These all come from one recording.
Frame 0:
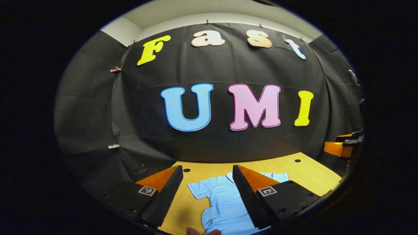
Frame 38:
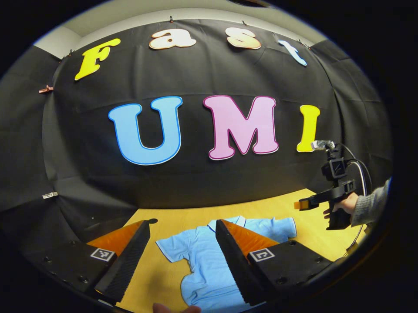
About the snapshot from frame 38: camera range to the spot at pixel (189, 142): 58 cm.
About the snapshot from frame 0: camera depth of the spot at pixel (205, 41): 57 cm.
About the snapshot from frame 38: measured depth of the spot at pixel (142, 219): 60 cm.
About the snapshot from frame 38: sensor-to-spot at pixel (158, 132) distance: 55 cm.
